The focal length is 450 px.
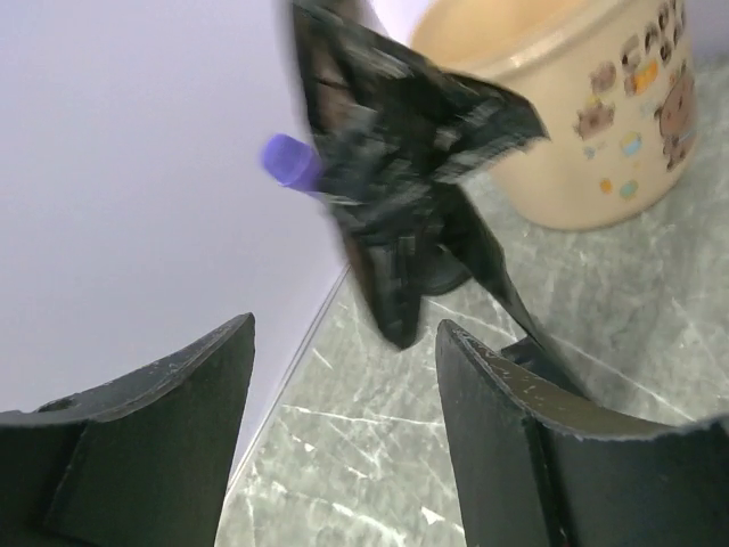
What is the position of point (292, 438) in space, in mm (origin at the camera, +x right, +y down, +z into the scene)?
(-95, 216, 594)

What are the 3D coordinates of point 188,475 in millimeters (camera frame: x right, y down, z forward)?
(-37, 43, 95)

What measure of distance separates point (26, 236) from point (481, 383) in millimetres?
531

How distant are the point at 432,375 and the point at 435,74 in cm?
39.0

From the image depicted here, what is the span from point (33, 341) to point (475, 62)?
518 millimetres

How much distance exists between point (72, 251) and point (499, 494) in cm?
54.1

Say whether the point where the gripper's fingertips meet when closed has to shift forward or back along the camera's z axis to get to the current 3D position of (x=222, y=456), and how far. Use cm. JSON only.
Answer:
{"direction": "back", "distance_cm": 3.1}

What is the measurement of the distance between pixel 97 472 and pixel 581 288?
0.48 m

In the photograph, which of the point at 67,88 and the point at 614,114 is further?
the point at 67,88

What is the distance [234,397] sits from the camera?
128 mm

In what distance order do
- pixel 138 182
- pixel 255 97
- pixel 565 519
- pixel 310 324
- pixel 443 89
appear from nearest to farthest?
pixel 565 519, pixel 443 89, pixel 138 182, pixel 255 97, pixel 310 324

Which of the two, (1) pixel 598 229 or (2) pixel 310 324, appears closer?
(1) pixel 598 229

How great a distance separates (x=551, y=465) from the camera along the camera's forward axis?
0.06 metres

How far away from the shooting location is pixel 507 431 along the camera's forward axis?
0.08 metres

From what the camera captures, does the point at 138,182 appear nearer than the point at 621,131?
No

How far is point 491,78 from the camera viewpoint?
1.162ft

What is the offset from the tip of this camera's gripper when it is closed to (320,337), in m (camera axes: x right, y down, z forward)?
(-0.058, 0.075, 0.528)

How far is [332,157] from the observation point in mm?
231

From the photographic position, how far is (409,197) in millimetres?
214

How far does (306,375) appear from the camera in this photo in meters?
0.65

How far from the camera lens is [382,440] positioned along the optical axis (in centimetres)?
50.5

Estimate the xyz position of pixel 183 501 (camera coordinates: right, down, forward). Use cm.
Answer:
(-3.8, 4.8, 9.3)

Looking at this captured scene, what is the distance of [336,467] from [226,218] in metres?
0.35

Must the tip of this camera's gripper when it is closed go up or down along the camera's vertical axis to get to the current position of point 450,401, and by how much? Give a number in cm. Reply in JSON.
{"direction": "down", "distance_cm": 1.8}

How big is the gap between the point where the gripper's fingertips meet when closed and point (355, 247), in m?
0.11

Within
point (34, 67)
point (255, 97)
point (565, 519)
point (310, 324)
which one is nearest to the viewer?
point (565, 519)

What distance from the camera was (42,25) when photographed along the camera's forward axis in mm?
456
